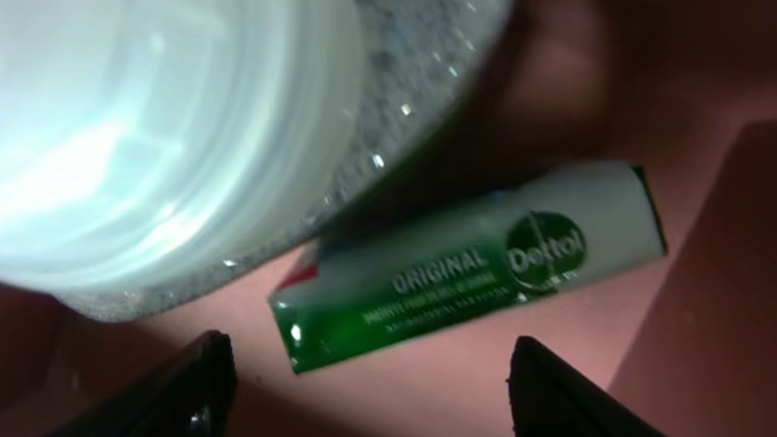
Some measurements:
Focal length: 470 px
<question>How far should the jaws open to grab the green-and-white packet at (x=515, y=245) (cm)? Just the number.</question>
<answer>2.3</answer>
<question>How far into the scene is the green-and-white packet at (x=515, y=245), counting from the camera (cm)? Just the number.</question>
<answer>9.7</answer>
